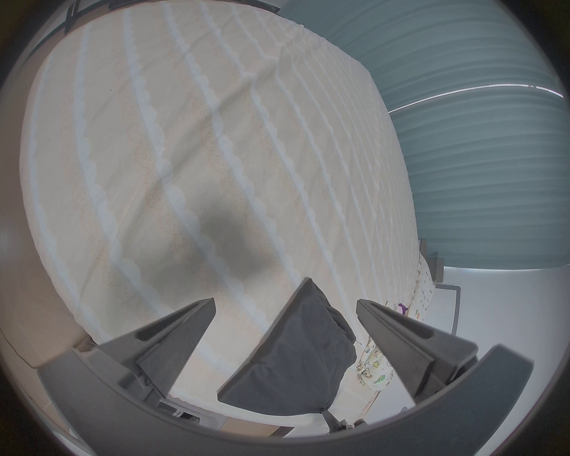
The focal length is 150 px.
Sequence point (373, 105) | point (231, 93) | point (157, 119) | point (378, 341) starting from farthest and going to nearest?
point (373, 105) → point (231, 93) → point (157, 119) → point (378, 341)

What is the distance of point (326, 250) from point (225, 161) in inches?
8.26

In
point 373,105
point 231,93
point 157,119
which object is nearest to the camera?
point 157,119

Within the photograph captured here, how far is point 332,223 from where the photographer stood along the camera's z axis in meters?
0.27

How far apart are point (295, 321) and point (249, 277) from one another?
0.10 meters

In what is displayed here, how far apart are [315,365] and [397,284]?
605 millimetres

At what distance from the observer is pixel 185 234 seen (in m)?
0.14

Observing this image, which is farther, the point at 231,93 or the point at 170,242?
the point at 231,93

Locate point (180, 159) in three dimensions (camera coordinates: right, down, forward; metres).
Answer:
(-0.104, -0.068, 0.129)

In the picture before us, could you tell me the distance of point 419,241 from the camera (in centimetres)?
137.1

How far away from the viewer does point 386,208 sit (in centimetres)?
48.1

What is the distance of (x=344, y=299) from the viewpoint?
12.02 inches

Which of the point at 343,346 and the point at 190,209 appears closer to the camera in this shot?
the point at 190,209

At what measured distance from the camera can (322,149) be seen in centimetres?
26.3

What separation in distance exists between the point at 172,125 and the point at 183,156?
0.04 m

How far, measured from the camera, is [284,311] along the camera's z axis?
0.21 meters

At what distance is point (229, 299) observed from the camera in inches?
6.30

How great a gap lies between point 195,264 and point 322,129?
0.31m

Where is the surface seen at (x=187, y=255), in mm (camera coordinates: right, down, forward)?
(-95, 28, 136)

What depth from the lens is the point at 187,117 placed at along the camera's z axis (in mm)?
129

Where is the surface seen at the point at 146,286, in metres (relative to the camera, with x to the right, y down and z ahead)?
(-0.128, 0.055, 0.109)

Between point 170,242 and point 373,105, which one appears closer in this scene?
point 170,242

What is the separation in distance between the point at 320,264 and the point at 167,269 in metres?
0.22
